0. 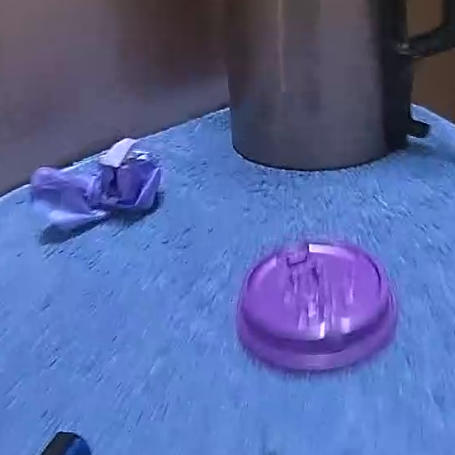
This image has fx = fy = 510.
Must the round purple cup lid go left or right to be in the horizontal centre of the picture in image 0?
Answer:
left
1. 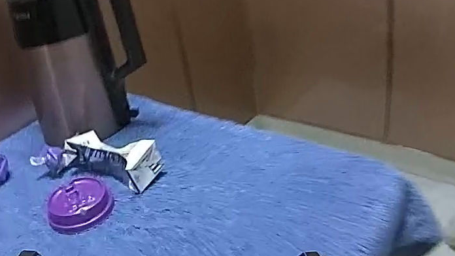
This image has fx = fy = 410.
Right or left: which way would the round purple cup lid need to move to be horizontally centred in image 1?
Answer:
right
